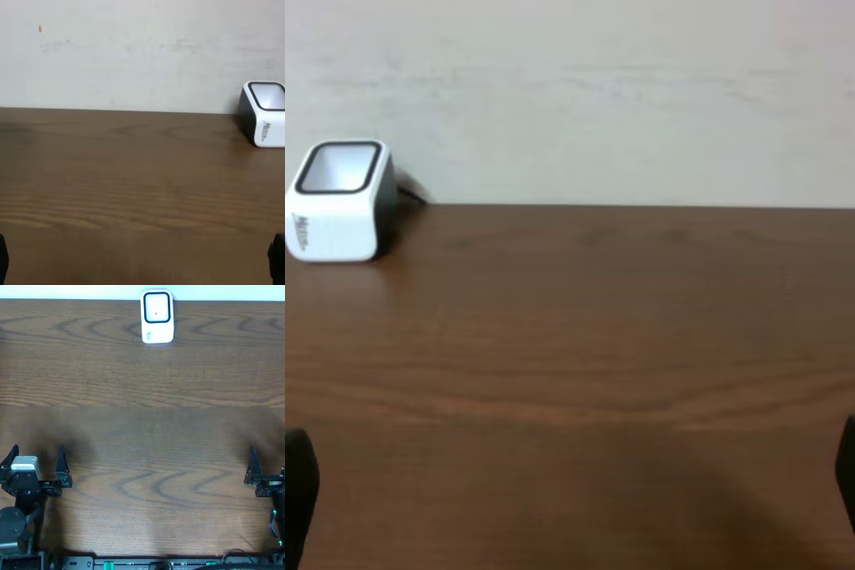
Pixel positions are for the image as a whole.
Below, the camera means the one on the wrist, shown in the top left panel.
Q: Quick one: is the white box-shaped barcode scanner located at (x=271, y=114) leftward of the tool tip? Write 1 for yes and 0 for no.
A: 0
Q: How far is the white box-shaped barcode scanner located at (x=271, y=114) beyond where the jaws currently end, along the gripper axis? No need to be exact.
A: 37 cm
